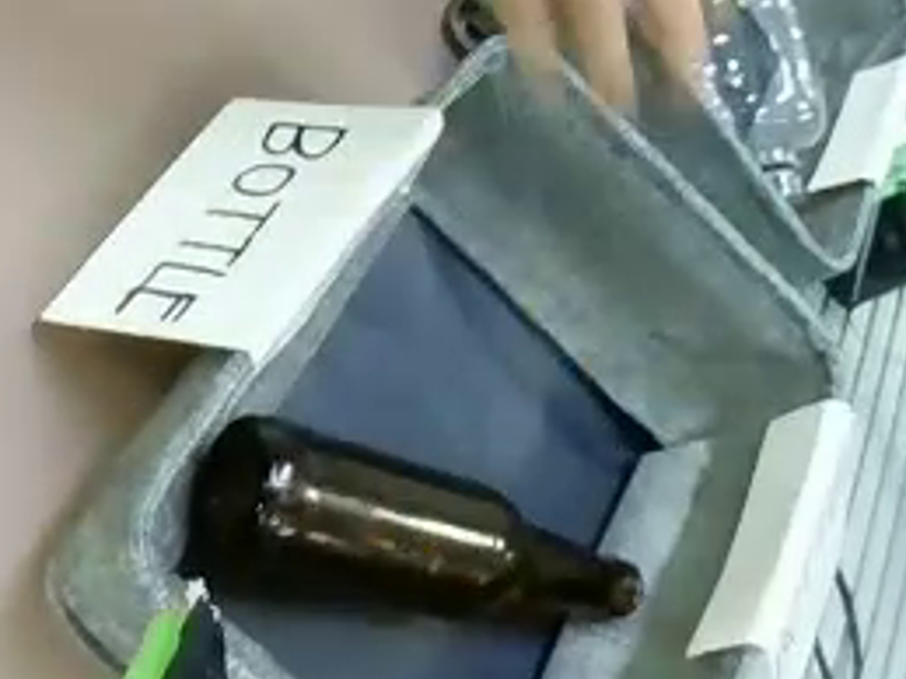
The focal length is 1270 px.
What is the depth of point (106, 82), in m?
0.473
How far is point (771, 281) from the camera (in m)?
0.538
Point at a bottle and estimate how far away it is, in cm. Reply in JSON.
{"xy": [306, 512], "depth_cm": 41.3}
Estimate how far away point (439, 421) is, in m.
0.532
